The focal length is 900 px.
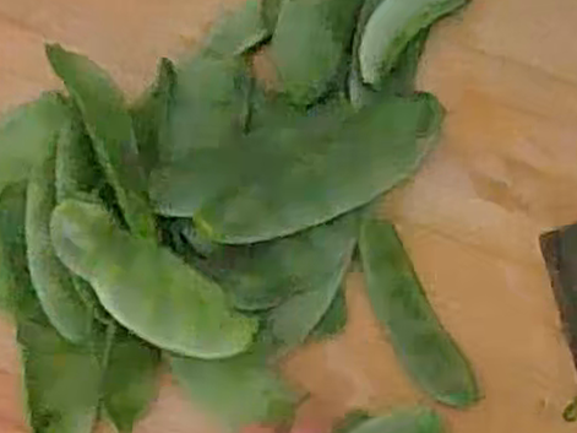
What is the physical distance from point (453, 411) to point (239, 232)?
124 millimetres

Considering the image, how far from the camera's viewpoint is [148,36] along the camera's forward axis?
42.1 centimetres

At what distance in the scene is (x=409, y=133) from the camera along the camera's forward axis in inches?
15.72

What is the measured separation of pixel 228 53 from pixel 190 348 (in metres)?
0.136

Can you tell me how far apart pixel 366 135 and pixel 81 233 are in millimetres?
131

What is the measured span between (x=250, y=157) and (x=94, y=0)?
0.111 meters

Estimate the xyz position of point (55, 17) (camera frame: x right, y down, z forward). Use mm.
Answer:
(-109, -93, 425)

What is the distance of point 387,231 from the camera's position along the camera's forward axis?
0.401 m

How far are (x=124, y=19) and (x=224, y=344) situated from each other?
0.525ft

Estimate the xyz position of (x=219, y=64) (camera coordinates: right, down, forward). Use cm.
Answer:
(-3.1, -7.0, 41.2)

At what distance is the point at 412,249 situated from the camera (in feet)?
1.319

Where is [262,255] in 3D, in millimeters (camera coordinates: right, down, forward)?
(-11, 17, 396)

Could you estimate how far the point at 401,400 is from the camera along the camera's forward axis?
0.399 meters

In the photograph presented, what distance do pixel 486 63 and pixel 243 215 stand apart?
0.432 feet

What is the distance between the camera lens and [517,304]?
39.9 cm

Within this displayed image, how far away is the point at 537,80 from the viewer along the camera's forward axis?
408 mm

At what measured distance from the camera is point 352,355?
1.315 feet

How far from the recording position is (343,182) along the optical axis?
0.398m
